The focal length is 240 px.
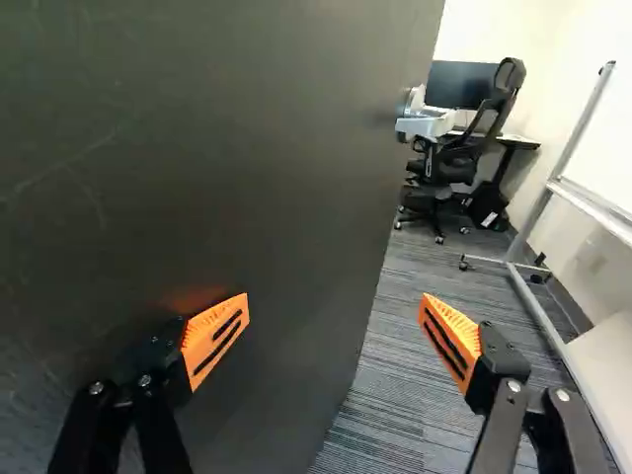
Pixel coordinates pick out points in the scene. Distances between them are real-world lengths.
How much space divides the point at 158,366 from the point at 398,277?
1572 millimetres

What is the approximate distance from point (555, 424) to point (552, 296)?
196.8cm

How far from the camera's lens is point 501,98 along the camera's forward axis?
4.729ft

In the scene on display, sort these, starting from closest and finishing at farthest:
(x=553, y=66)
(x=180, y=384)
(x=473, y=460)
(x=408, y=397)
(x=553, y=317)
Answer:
(x=473, y=460) < (x=180, y=384) < (x=408, y=397) < (x=553, y=317) < (x=553, y=66)

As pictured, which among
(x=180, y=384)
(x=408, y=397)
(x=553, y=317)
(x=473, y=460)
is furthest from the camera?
(x=553, y=317)

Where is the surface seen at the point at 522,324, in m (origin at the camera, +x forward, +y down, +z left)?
(1.286, 0.430, -1.103)

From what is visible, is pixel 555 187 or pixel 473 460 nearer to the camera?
pixel 473 460

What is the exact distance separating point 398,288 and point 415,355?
0.45 metres

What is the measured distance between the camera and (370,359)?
3.518 ft

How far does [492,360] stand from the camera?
0.11 m

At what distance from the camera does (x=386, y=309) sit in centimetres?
132.9

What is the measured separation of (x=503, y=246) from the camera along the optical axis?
6.483 feet

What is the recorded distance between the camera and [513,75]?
142.0cm

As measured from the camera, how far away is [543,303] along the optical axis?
1422 mm

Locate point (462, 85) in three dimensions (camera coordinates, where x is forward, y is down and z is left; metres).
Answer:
(1.986, -1.384, -1.182)

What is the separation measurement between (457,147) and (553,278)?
1.08 metres

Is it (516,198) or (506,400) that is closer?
(506,400)

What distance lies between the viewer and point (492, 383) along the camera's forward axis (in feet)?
0.35

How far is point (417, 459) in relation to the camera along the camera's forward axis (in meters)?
0.78

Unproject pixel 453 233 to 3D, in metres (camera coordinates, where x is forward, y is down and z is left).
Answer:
(2.114, -0.123, -1.167)

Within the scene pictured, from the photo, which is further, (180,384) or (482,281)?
(482,281)

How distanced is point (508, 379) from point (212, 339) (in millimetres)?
159

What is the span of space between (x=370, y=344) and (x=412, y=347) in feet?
0.67
